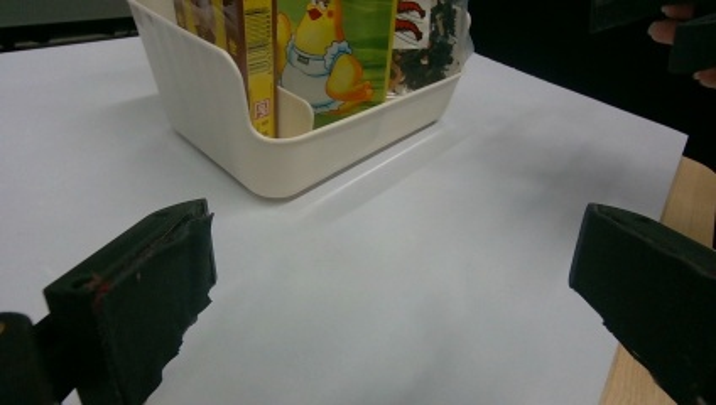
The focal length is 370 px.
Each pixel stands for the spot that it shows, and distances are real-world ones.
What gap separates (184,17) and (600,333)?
0.28 meters

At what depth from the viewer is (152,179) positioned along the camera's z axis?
0.23 metres

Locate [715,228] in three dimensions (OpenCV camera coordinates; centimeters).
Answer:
(31.3, 2.2, 32.0)

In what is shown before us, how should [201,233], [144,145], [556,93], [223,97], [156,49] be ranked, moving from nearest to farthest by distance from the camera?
[201,233] → [223,97] → [156,49] → [144,145] → [556,93]

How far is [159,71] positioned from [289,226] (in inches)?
5.07

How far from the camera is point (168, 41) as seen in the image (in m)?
0.20

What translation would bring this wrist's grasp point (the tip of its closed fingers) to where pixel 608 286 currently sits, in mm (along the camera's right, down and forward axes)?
(40, 9, -41)

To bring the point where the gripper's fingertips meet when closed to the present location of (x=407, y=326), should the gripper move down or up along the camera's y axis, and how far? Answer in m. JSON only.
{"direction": "down", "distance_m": 0.053}

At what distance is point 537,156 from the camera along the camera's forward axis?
0.33 metres

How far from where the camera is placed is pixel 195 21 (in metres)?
0.20

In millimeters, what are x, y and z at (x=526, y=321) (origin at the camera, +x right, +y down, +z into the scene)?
(89, 63, 193)

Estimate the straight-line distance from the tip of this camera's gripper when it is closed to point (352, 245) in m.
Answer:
0.10

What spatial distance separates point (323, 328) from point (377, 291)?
0.04 meters

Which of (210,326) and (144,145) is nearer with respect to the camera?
(210,326)

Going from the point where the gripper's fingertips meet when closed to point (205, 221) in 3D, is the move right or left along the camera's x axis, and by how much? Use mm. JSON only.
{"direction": "left", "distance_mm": 45}

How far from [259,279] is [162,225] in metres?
0.12

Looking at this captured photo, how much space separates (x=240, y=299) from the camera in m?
0.18

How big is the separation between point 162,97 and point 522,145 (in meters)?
0.30

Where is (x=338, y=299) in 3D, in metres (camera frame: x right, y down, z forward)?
(-0.010, 0.049, 0.185)

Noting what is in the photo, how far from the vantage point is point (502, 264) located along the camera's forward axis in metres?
0.22

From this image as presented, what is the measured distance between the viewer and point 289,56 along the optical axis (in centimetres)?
22.4

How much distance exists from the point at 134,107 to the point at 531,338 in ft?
1.06

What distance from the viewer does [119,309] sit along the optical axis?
58mm

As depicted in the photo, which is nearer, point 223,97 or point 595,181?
point 223,97

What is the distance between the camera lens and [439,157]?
301 mm

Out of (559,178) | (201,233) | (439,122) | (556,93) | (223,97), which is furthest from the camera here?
(556,93)

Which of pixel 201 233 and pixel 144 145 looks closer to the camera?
pixel 201 233
